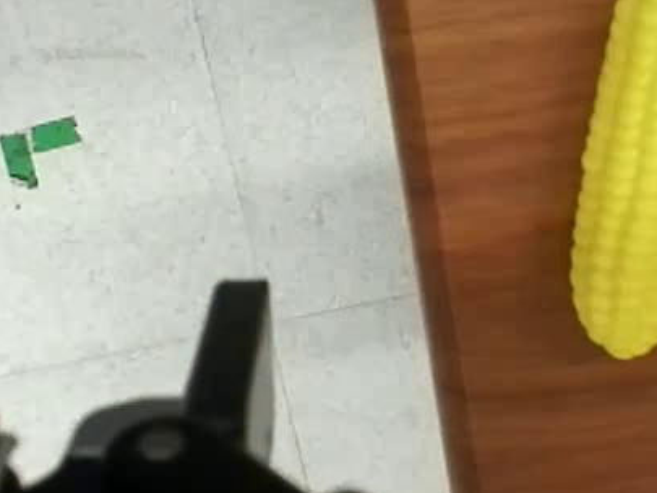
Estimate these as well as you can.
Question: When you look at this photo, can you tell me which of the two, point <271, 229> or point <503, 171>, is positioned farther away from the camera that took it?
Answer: point <271, 229>

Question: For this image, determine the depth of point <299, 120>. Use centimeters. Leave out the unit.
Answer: 104.5

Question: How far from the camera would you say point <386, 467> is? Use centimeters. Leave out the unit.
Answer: 112.0

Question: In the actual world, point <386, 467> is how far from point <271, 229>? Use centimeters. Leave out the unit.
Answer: 25.1

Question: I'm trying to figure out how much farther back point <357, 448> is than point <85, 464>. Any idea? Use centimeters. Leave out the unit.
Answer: 99.7

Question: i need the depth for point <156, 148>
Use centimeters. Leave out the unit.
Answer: 106.1

